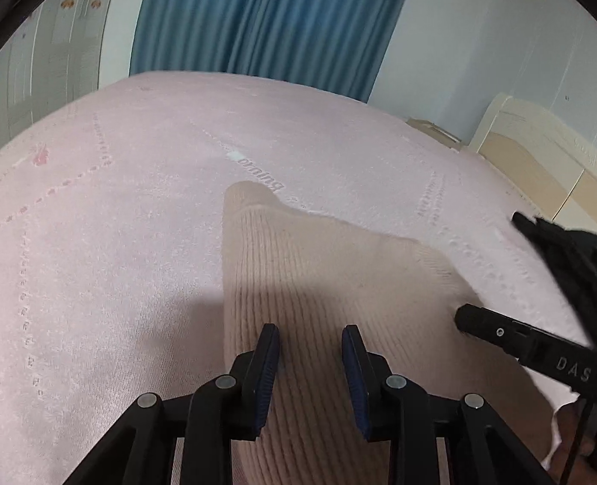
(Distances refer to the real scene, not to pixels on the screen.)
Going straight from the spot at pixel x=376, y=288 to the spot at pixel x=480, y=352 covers 107 millimeters.
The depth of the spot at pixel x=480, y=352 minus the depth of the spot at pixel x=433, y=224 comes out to -221 millimeters.
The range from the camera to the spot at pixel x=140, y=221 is 228 millimeters.
